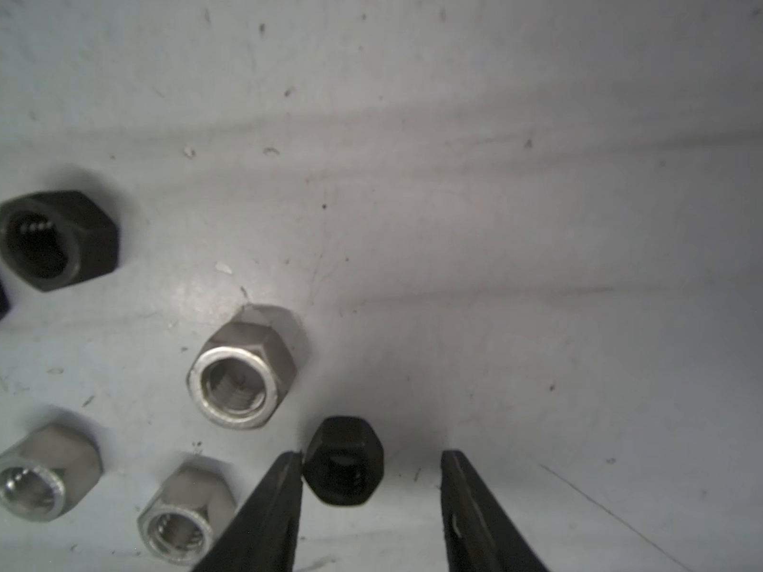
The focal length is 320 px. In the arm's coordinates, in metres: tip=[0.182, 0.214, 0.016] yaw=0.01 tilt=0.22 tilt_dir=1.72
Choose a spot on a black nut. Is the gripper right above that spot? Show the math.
Black nut: at (344, 460)
Spot straight below the gripper: (373, 469)
Offset right in the image ≈ -0.008 m
Offset up in the image ≈ 0.005 m
Image right, in the arm's axes = (cos(yaw), sin(yaw)) = (cos(0.01), sin(0.01)) = (1.000, 0.010)
Image up, in the arm's axes = (-sin(yaw), cos(yaw)) = (-0.010, 1.000)
Move = offset right × image right + offset up × image up = -0.008 × (1.000, 0.010) + 0.005 × (-0.010, 1.000) = (-0.008, 0.005) m
New position = tip + move = (0.182, 0.214) + (-0.008, 0.005) = (0.174, 0.219) m
Distance to move = √((-0.008)² + 0.005²) = 0.009 m
Lined up (within 0.02 m)? 0.009 < 0.02, so yes
